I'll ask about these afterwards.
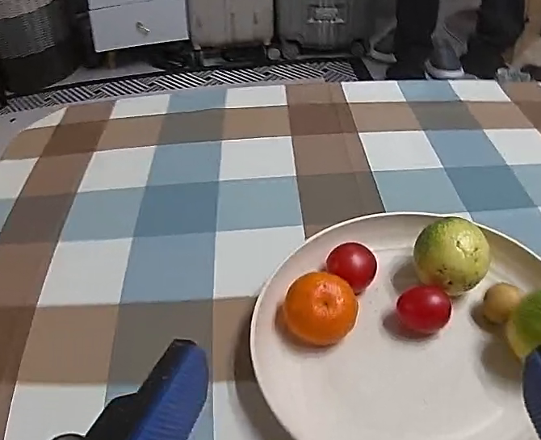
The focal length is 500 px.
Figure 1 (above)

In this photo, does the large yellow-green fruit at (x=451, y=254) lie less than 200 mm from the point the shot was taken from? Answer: No.
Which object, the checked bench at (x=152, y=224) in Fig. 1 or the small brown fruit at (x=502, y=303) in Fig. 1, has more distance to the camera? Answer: checked bench
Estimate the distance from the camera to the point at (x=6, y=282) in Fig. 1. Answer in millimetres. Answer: 379
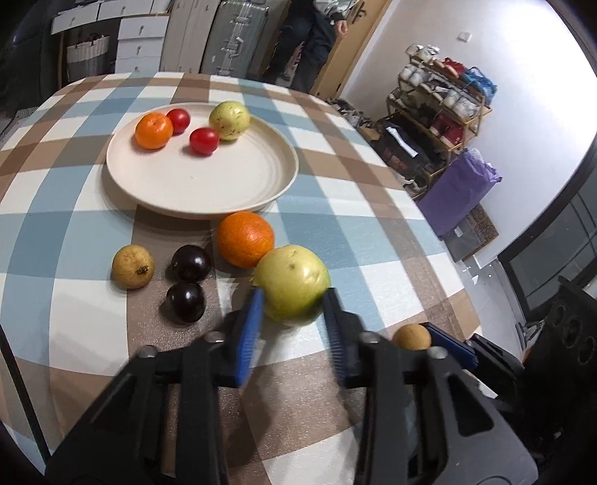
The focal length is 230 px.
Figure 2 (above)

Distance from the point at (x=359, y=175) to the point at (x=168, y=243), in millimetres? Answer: 309
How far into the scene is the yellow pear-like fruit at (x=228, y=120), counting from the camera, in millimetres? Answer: 246
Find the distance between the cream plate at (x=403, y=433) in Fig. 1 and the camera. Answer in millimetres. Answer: 263
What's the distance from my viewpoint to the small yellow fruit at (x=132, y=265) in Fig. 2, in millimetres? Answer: 123
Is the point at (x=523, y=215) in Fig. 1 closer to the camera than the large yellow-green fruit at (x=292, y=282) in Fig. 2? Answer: No.
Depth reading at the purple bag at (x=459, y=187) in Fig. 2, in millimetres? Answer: 1143
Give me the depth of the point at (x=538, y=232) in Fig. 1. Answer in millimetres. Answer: 386
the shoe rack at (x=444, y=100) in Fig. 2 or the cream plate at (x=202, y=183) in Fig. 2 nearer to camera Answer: cream plate
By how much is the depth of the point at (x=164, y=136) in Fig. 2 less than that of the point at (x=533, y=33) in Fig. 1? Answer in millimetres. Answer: 1921
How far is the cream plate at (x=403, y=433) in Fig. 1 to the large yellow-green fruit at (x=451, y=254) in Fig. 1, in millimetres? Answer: 120
